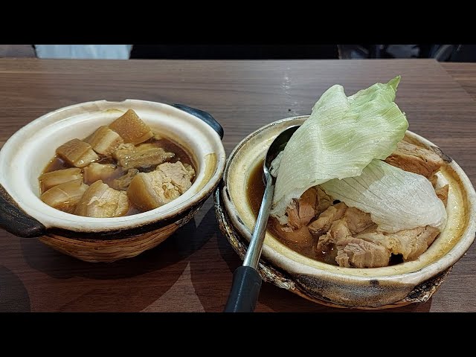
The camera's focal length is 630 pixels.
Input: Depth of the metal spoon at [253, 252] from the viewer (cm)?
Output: 47.4
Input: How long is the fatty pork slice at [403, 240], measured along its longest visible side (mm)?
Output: 61
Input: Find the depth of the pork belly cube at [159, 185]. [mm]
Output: 535
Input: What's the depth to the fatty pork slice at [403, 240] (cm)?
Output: 50.2
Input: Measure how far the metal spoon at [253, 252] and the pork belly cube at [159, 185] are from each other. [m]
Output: 0.110
